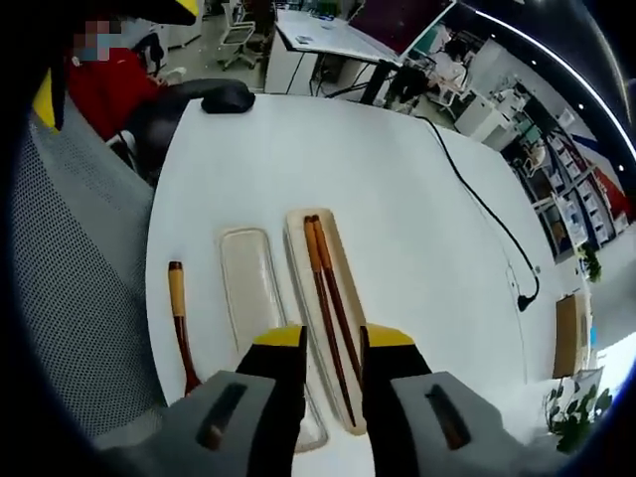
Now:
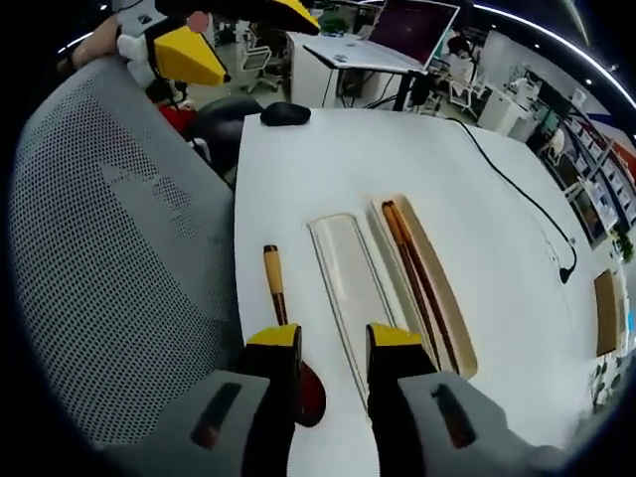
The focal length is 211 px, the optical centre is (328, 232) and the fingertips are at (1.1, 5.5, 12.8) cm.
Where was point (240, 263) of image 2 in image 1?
[149, 275]
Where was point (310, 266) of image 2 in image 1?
[215, 288]
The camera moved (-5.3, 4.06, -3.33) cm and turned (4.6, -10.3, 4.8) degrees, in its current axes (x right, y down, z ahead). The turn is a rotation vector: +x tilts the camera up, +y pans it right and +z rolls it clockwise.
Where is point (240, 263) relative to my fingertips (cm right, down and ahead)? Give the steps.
Match in image 1: (149, 275)
Lens distortion: too large to triangulate
Depth by eye ~ 21.2 cm
Right of the camera ~ -9.5 cm
Down from the camera ~ 3.3 cm
From the fingertips = (right, down, depth) - fingertips = (-9.5, 3.3, 21.2) - (1.1, 5.5, 12.8) = (-10.6, -2.2, 8.4) cm
Between the fingers? no
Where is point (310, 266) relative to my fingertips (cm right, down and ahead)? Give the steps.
Match in image 1: (215, 288)
Lens distortion: too large to triangulate
Depth by eye ~ 21.9 cm
Right of the camera = (x - centre x) * depth / focal length = (310 - 328) * 21.9 / 211 = -1.9 cm
Down from the camera = (y - centre y) * depth / focal length = (266 - 232) * 21.9 / 211 = 3.5 cm
From the fingertips = (right, down, depth) - fingertips = (-1.9, 3.5, 21.9) - (1.1, 5.5, 12.8) = (-3.0, -2.0, 9.1) cm
Between the fingers? no
